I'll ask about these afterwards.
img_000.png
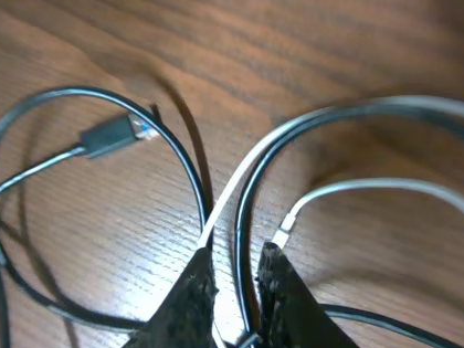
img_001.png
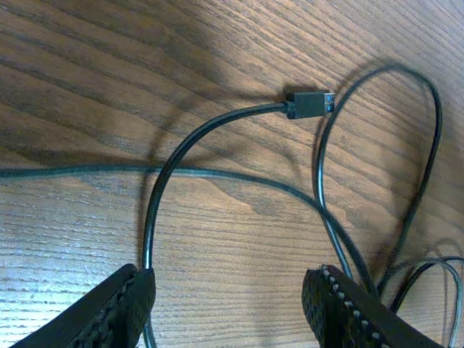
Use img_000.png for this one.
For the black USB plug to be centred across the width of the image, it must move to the right.
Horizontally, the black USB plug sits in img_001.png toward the right.
